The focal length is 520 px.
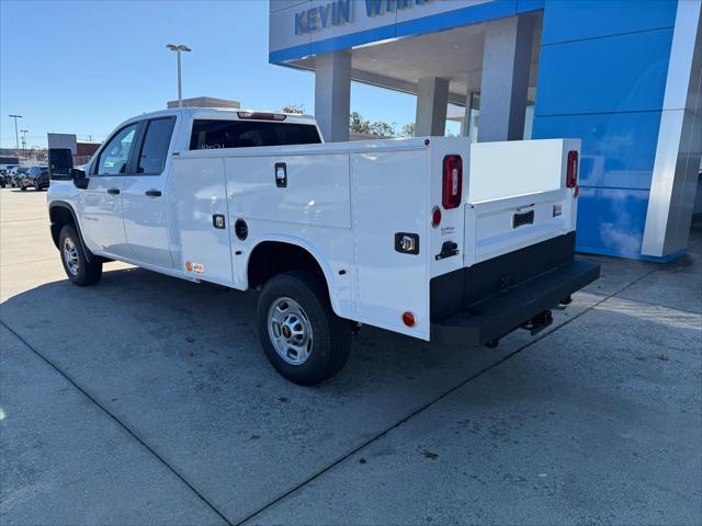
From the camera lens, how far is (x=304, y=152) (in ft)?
11.0

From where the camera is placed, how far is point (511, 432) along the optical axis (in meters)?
3.30

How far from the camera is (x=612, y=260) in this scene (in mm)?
8828

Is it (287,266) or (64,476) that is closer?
(64,476)

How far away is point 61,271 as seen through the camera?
7.84 meters

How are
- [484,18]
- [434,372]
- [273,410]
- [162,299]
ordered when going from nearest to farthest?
[273,410] → [434,372] → [162,299] → [484,18]

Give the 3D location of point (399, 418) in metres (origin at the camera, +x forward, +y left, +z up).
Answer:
(3.47, -0.33, -1.04)

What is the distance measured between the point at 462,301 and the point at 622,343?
2.51 m

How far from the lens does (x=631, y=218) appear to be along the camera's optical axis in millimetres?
8727

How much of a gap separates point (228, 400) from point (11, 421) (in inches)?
54.6

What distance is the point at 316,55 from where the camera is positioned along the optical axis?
15336 mm

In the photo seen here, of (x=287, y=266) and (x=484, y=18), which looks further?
(x=484, y=18)

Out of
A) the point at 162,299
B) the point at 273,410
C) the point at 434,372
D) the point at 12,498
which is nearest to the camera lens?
the point at 12,498

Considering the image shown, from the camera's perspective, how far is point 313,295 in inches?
140

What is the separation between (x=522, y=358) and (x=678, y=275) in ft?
15.8

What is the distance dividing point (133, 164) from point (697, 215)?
1664 centimetres

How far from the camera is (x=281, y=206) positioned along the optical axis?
11.9 feet

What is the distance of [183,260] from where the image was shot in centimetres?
476

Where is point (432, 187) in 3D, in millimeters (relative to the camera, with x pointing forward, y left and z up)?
(2824, -445, 409)

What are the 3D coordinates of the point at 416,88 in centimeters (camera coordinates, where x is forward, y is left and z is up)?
(2178, -274, 734)

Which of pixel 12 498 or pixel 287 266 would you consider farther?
pixel 287 266

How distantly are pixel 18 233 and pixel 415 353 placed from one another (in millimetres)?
11101

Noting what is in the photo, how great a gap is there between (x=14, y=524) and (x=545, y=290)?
3.39 m
